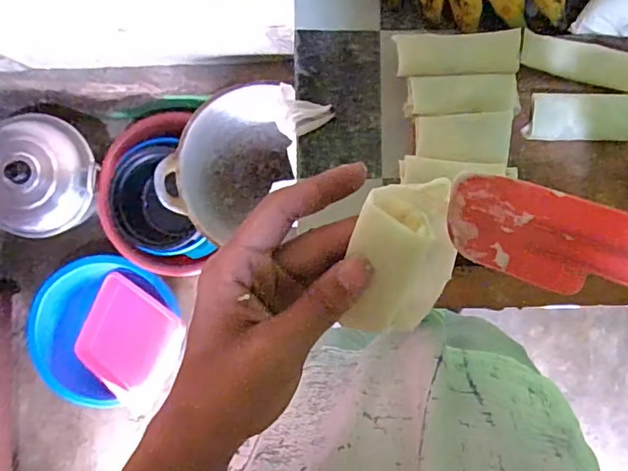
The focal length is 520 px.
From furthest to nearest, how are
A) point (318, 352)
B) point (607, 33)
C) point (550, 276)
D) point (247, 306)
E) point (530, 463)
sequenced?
point (318, 352), point (607, 33), point (530, 463), point (247, 306), point (550, 276)

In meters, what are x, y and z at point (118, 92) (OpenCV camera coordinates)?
(-0.420, -0.314, 1.211)

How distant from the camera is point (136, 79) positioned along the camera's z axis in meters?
1.190

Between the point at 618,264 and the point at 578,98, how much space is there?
0.798 ft

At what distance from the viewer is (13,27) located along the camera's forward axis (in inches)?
41.56

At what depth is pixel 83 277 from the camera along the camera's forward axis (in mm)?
1351

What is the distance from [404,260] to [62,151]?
3.770ft

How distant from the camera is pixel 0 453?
133.5 cm

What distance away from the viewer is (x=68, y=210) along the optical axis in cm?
126.1

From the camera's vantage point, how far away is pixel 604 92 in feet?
1.353

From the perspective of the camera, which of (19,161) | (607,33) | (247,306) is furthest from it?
(19,161)

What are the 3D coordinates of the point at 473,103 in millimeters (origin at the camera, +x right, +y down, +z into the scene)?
(134, -111, 424)

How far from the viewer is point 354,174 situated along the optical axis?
268 millimetres

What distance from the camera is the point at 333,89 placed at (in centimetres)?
47.7

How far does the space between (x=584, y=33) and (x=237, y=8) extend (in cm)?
60.5

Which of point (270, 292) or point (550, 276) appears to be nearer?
point (550, 276)

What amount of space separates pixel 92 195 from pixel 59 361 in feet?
1.384

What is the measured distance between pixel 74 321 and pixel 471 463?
126.1 centimetres

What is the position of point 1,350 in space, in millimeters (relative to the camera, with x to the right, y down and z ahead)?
(-739, 277, 1352)

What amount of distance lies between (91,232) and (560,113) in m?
1.158

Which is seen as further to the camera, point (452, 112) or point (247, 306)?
point (452, 112)

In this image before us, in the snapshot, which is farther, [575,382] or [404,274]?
[575,382]

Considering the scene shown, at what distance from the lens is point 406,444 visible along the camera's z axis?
304 mm
